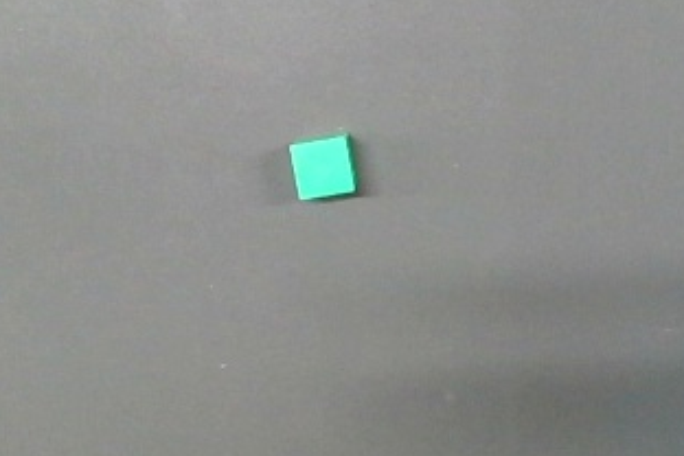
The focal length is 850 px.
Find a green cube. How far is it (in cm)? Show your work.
Position in the image: (323, 165)
Edges: (293, 173), (352, 163)
Size in pixels = sqrt((352 - 293)^2 + (173 - 163)^2) = 60 px
Real size: about 3.8 cm
Depth = focal length * real size / size in pixels = 850 * 3.8 / 60 = 53.8 cm
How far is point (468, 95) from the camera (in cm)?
55.6
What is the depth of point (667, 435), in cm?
59.9
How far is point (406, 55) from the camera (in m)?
0.55
